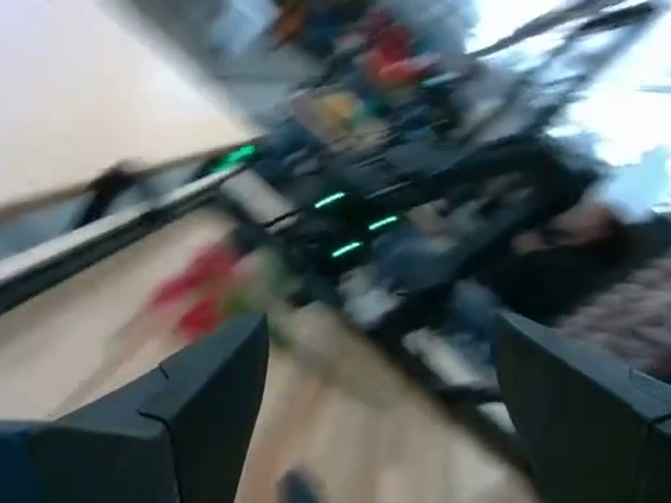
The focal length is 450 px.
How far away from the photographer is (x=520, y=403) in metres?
0.090

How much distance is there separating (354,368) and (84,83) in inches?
24.31

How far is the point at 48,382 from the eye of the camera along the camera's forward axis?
36.0 cm

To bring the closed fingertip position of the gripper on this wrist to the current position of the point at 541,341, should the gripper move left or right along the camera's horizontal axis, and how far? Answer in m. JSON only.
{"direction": "right", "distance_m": 0.027}

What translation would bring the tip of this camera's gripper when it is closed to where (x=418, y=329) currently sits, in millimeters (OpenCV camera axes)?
(124, 107, 627)

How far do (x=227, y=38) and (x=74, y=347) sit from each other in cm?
476.5

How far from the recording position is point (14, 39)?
681 mm

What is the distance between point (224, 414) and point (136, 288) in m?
0.457

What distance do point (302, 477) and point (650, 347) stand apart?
316.0 centimetres

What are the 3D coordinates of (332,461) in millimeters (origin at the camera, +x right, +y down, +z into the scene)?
(-4, 235, 503)

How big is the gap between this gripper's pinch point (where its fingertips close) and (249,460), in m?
0.383

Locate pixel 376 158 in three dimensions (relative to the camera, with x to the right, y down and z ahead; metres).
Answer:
(0.053, -0.119, 0.580)

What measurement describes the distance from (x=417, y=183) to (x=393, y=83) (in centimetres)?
178.3

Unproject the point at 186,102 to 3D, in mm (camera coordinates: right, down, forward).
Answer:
(-311, -311, 951)

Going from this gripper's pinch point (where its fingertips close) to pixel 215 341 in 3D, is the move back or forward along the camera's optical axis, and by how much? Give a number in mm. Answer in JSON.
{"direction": "back", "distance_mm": 24}

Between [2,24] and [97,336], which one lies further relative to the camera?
[2,24]

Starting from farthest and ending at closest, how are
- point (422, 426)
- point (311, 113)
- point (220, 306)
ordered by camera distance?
1. point (311, 113)
2. point (422, 426)
3. point (220, 306)

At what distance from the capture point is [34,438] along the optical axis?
37 mm

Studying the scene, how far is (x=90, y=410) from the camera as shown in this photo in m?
0.062

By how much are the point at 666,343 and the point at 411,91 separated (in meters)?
2.249

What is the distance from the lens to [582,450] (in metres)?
0.071

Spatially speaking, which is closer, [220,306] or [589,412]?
[589,412]

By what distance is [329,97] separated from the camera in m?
2.105

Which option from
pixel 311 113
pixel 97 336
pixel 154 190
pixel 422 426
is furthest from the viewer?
pixel 311 113

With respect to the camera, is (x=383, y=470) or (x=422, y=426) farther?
(x=422, y=426)

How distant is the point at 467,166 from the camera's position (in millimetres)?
560

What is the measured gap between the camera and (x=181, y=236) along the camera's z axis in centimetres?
60.9
